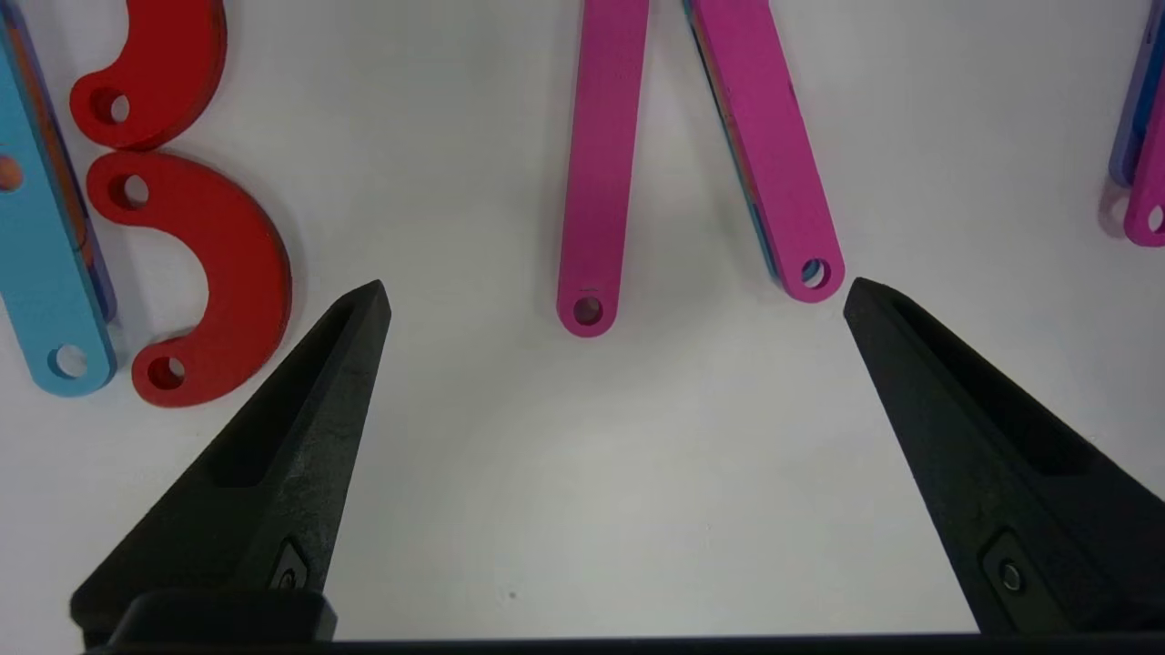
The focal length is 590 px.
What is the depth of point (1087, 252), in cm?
20.1
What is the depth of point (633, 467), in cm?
19.6
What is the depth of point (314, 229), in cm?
17.1
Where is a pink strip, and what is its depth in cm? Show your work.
Location: (604, 94)
Edge pixels: (569, 164), (631, 170)
Span in the image = sqrt((631 - 569)^2 + (170 - 164)^2) = 62 px
True span ≈ 1.8 cm
Distance = focal length * true span / span in the image = 590 * 1.8 / 62 = 17.1 cm
